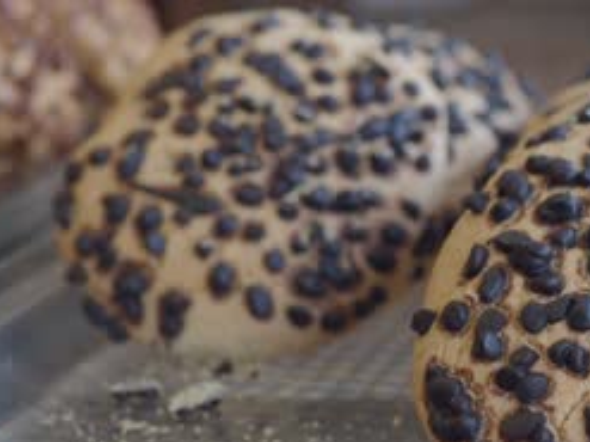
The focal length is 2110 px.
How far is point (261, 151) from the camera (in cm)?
46.5
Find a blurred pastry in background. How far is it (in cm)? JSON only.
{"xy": [275, 177], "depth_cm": 46.1}
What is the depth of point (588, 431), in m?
0.381
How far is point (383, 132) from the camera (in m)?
0.470
